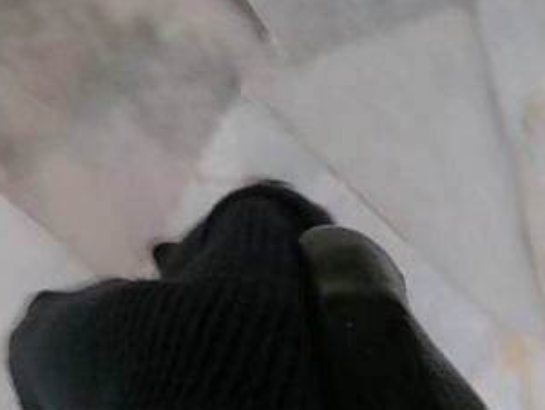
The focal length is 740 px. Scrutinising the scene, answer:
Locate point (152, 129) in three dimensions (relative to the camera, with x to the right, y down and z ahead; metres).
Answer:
(-0.112, -0.070, 0.686)

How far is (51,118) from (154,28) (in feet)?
0.43

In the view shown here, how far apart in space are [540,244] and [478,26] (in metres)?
0.21

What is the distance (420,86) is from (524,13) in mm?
122

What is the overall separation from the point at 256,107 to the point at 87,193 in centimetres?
17.6

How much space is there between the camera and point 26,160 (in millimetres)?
672

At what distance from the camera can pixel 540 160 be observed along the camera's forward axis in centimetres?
71.7

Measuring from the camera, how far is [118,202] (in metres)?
0.67

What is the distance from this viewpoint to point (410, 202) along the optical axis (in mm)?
698

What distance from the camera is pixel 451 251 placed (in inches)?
27.33

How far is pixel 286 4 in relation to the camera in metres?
0.72

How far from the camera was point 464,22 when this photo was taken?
2.407 ft

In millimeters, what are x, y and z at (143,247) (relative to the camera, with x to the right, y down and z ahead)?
(-118, 39, 665)

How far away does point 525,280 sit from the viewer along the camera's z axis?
0.70 meters

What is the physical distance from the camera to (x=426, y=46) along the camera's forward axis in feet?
2.38

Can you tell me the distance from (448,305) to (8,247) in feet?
1.34

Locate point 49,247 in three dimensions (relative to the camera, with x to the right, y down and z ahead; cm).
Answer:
(-20.5, 3.9, 65.8)

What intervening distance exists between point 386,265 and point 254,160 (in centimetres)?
60.9
